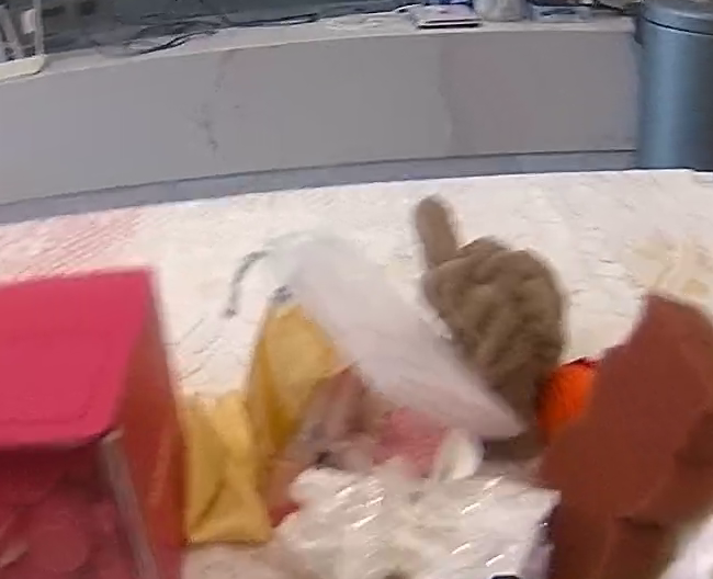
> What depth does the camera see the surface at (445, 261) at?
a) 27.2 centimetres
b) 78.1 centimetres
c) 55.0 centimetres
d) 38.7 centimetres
d
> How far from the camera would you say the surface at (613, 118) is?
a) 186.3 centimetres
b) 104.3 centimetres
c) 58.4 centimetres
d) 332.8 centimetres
a
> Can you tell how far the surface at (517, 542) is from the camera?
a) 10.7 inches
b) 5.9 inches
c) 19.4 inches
a
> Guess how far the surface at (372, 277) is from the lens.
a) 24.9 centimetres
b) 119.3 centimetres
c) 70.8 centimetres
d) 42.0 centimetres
d
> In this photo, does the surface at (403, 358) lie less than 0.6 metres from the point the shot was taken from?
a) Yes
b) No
a
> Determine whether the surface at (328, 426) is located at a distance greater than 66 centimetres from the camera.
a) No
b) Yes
a
